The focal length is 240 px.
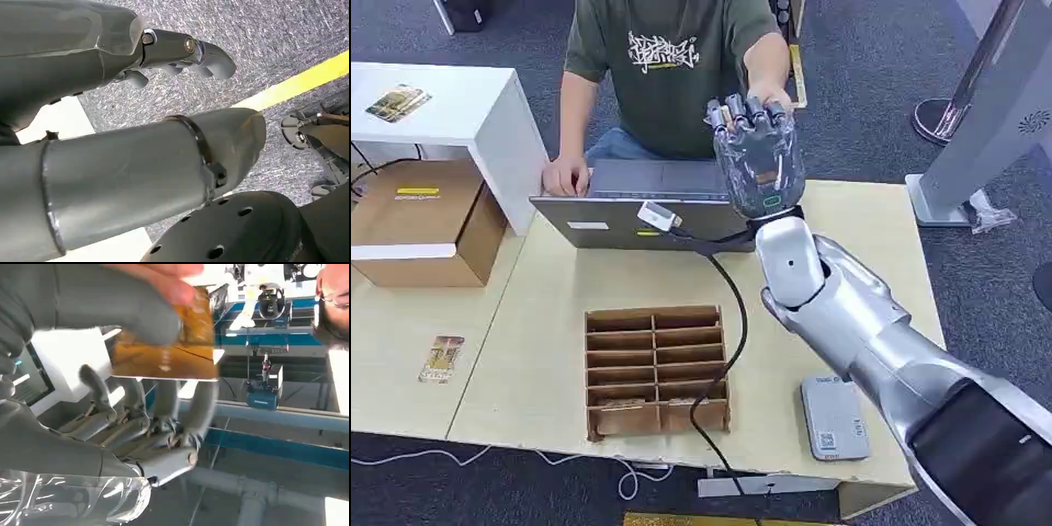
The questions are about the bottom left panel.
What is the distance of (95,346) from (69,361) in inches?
19.31

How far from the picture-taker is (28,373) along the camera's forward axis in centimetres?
342.7

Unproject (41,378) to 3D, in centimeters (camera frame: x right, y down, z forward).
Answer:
(-196.7, -24.5, 346.8)

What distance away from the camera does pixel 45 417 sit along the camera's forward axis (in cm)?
328.0

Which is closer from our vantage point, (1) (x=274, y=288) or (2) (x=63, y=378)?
(1) (x=274, y=288)

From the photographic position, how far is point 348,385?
2315 mm

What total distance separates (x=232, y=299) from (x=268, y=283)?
3907 millimetres

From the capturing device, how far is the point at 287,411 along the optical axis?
214.8 cm

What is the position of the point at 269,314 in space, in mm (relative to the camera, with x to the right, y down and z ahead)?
(742, -627, 1833)

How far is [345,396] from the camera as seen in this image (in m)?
2.19

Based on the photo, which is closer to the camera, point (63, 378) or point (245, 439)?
point (245, 439)

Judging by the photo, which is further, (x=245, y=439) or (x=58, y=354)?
(x=58, y=354)

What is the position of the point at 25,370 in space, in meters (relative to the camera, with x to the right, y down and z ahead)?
(-2.157, -0.352, 3.409)

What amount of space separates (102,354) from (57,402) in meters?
0.99

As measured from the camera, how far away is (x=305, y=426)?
2106 mm

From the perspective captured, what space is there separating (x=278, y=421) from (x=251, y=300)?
3.709 ft

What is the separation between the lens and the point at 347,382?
2352 mm

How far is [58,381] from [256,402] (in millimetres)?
2705

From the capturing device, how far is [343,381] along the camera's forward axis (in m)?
2.39

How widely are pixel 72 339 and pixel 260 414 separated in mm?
2592

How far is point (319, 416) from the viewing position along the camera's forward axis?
2.01 metres
